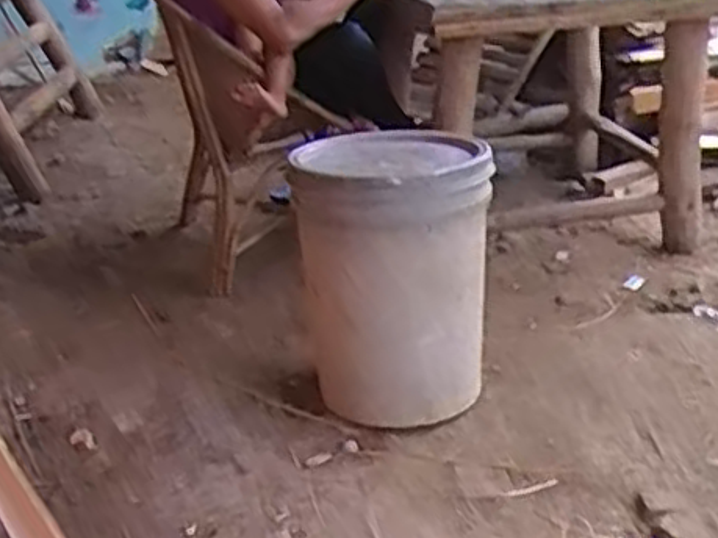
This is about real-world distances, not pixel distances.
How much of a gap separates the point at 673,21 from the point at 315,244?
1057 millimetres

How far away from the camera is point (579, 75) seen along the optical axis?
2.56m

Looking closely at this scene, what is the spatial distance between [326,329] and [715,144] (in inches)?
53.65

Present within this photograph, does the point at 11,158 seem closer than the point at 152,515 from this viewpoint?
No

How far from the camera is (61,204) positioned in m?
2.68

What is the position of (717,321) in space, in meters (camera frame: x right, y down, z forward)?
(0.652, 0.095, 1.706)

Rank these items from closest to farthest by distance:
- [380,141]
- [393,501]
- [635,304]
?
[393,501]
[380,141]
[635,304]

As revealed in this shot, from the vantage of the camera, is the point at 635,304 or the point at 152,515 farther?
the point at 635,304

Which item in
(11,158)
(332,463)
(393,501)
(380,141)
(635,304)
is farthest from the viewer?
(11,158)

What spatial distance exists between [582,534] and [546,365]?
453 millimetres

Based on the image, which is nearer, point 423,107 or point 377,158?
point 377,158

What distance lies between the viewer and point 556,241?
207.8 cm

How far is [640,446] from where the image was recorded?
1310 mm

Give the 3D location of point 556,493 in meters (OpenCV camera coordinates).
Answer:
(0.258, 0.294, 1.233)

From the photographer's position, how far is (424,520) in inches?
46.87

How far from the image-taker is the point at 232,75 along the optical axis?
2151 millimetres

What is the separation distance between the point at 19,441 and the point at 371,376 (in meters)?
0.55

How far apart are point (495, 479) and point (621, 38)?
5.612ft

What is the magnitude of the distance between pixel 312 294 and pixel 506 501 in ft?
1.41

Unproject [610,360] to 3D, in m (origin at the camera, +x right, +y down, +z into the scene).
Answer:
(0.418, 0.152, 1.561)

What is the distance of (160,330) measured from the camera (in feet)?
6.18

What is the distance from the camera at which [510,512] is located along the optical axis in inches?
47.34

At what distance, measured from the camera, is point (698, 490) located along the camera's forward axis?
4.006ft
